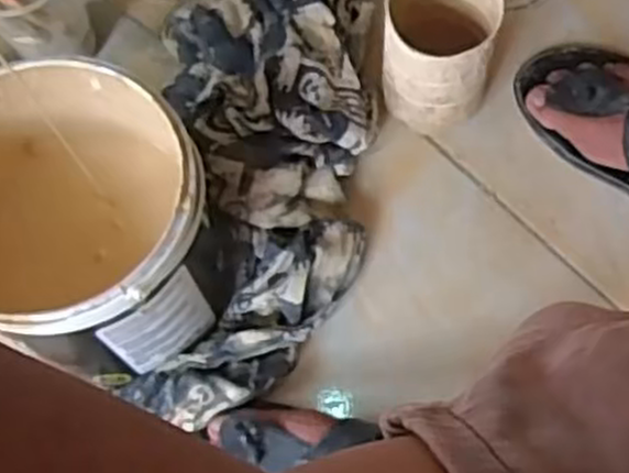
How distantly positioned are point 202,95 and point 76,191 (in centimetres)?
13.4

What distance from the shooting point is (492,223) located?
706 millimetres

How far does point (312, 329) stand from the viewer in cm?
66.7

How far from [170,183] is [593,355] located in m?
0.407

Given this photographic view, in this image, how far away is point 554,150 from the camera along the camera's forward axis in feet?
2.367

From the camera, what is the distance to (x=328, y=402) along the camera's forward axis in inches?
25.43

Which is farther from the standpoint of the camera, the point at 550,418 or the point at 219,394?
the point at 219,394

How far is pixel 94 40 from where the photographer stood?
762 millimetres

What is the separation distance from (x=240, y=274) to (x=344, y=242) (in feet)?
0.285

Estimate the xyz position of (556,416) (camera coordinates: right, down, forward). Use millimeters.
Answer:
(75, 55, 258)

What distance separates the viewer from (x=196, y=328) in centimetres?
63.7

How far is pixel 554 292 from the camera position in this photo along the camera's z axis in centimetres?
68.3

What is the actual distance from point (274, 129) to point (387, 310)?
6.67 inches

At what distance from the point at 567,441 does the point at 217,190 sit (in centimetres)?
47.9

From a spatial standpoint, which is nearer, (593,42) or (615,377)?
(615,377)

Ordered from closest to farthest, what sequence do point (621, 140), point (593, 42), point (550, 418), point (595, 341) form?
1. point (550, 418)
2. point (595, 341)
3. point (621, 140)
4. point (593, 42)

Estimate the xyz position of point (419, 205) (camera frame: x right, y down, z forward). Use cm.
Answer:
(8.8, -2.6, 71.2)

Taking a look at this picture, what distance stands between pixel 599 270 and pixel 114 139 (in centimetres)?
39.3

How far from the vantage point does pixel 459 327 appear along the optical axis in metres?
0.673

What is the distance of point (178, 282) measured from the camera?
0.576 meters

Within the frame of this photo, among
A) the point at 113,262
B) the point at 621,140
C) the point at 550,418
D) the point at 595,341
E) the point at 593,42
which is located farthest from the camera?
the point at 593,42

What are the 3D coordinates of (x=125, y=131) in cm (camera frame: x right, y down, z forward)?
(-13.6, -7.5, 63.0)

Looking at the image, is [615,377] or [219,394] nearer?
[615,377]
